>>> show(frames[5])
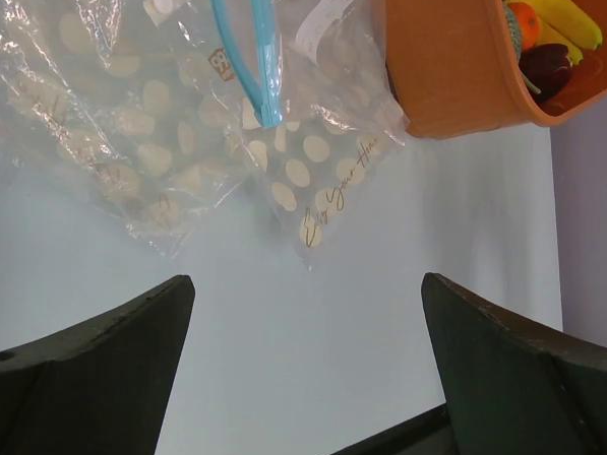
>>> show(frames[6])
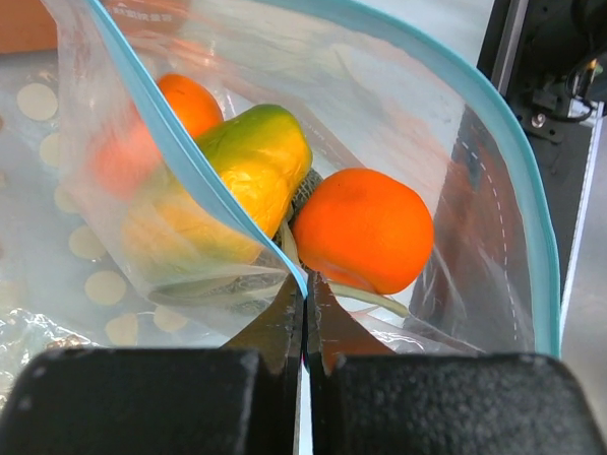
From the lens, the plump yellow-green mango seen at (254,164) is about 0.216 m away.
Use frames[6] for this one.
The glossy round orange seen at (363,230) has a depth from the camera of 0.226 m.
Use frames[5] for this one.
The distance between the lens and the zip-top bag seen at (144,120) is 0.304 m.
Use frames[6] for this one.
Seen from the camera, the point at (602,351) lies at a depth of 0.388 m.
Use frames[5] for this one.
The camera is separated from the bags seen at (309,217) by 0.403 m.
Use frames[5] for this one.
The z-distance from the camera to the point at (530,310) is 0.678 m.
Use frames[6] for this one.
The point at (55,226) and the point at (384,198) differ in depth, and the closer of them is the point at (384,198).
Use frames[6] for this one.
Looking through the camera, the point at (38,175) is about 0.323 m away.
